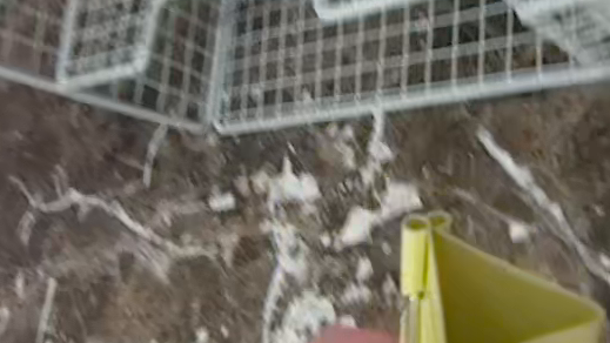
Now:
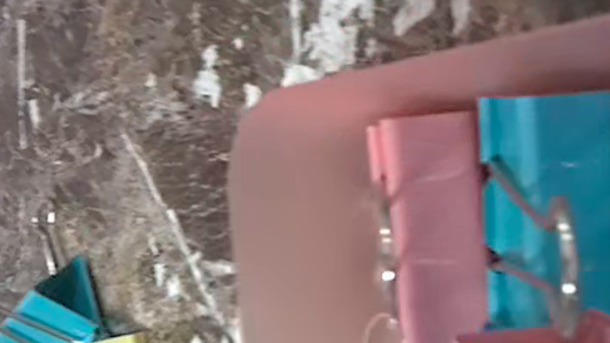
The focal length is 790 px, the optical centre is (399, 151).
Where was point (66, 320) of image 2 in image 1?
out of view
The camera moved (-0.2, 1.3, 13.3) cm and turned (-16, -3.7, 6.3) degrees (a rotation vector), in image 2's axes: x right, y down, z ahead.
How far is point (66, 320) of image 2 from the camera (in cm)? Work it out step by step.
In image 1: out of view, so can't triangulate
Depth by eye: about 32.2 cm
